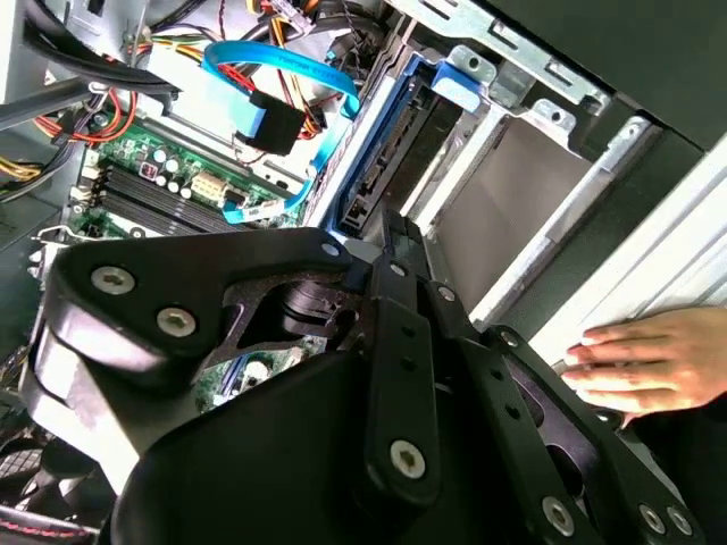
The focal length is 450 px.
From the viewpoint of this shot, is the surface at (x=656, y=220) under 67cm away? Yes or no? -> yes
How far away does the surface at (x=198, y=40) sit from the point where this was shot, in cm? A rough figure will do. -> Roughly 27cm.
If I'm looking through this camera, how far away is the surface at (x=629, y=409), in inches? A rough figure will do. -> I'd estimate 15in.
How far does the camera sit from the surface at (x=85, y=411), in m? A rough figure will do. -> The depth is 0.07m.
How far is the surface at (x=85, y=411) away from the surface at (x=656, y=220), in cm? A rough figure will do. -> Somewhere around 40cm.
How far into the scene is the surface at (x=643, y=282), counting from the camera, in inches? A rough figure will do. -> Roughly 15in.
